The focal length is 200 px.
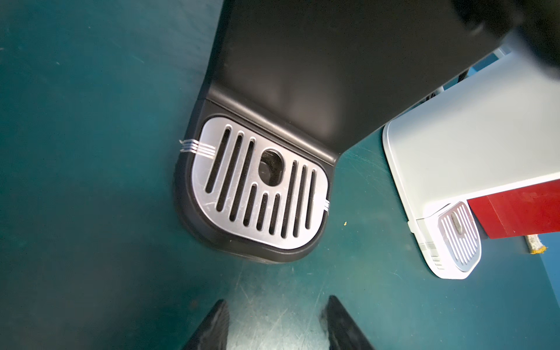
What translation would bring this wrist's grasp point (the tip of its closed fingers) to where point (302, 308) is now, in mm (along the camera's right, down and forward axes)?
(18, 38, 48)

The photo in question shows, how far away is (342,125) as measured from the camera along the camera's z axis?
0.142m

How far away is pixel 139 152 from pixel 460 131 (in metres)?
0.255

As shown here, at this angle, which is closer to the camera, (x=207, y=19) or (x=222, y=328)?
(x=222, y=328)

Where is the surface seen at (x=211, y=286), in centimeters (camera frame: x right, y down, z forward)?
(-4.0, 6.2, 12.0)

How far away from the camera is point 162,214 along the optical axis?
11.7cm

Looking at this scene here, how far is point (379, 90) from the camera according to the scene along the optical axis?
11.5 centimetres

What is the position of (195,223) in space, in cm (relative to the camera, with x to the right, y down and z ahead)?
(-4.7, 2.4, 11.3)

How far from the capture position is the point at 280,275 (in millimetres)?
142

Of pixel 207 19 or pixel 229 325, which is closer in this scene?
pixel 229 325

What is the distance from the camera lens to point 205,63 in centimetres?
15.5

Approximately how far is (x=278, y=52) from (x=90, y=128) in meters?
0.113

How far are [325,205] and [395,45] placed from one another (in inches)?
4.06

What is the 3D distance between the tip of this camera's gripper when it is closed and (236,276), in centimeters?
4.3

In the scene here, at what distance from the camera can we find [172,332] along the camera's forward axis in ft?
0.348

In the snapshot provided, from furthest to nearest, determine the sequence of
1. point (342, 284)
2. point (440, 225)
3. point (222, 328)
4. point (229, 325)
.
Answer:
1. point (440, 225)
2. point (342, 284)
3. point (229, 325)
4. point (222, 328)

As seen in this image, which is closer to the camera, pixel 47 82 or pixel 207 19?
pixel 47 82

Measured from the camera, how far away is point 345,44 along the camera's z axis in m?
0.097

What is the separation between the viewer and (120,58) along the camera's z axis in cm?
12.7

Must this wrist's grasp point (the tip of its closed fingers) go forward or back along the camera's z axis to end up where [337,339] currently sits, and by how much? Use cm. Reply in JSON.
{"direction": "back", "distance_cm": 2.1}

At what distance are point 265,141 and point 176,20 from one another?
0.378 feet

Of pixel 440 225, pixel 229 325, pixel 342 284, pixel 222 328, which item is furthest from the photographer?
pixel 440 225

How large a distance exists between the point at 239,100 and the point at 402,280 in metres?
0.224

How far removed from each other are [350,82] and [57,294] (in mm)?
178

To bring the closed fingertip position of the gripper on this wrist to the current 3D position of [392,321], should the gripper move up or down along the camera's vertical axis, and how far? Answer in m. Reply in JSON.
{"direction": "down", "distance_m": 0.073}

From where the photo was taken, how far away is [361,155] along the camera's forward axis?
21.9 cm

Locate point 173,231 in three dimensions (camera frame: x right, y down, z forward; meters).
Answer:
(-0.062, 0.029, 0.118)
